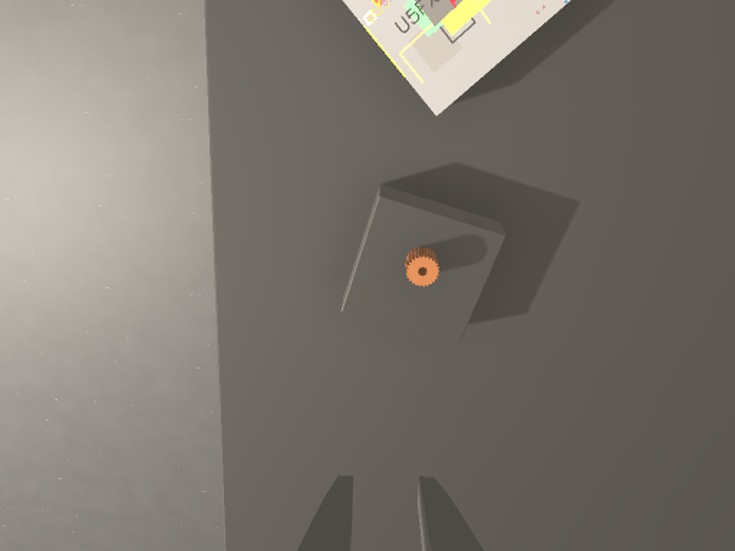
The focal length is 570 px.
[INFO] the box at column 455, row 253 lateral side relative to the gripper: right
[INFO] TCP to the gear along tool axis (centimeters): 26
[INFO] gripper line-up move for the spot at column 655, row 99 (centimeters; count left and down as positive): -19, -9
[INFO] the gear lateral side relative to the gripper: right
